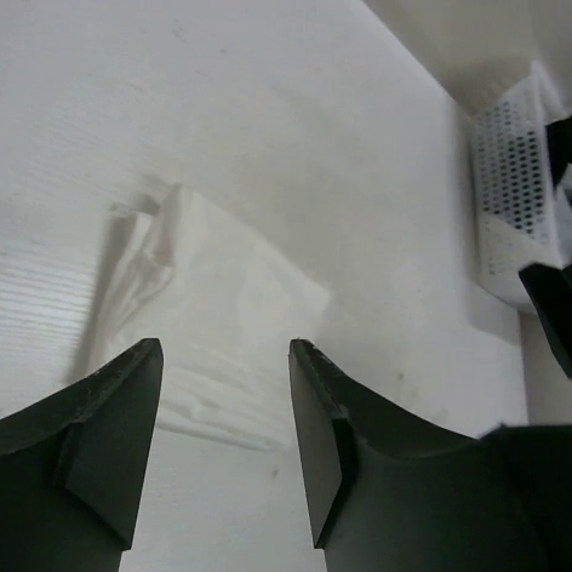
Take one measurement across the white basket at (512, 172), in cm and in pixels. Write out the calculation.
True size ≈ 10.4 cm
Edges: (475, 186), (551, 187)
Size in pixels = sqrt((551 - 475)^2 + (187 - 186)^2) = 76 px
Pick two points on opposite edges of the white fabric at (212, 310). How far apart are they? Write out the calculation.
True size ≈ 15.4 cm
Edges: (183, 431), (235, 220)
Size in pixels = sqrt((235 - 183)^2 + (431 - 220)^2) = 217 px
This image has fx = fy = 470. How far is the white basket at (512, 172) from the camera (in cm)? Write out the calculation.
Distance = focal length * true size / size in pixels = 470 * 10.4 / 76 = 64.3 cm
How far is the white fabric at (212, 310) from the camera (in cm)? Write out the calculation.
Distance = focal length * true size / size in pixels = 470 * 15.4 / 217 = 33.4 cm
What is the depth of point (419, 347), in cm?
51.3
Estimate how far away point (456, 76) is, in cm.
68.3
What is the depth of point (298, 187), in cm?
40.7
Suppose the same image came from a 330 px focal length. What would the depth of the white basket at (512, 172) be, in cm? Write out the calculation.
Distance = focal length * true size / size in pixels = 330 * 10.4 / 76 = 45.2 cm
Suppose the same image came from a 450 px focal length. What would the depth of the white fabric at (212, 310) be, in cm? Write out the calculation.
Distance = focal length * true size / size in pixels = 450 * 15.4 / 217 = 31.9 cm
